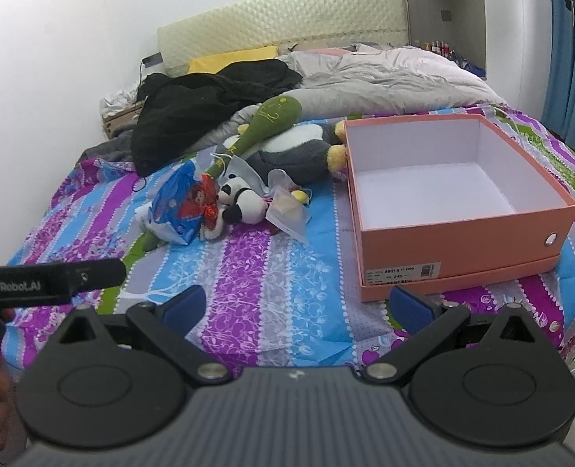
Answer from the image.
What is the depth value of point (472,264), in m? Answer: It's roughly 0.301 m from the lens.
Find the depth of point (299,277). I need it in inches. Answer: Maybe 16.2 in.
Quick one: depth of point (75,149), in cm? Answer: 143.5 cm or so.
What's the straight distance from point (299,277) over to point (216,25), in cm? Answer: roughly 201.2 cm
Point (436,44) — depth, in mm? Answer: The camera is 1611 mm from point (436,44).
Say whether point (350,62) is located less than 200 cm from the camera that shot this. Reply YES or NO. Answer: YES
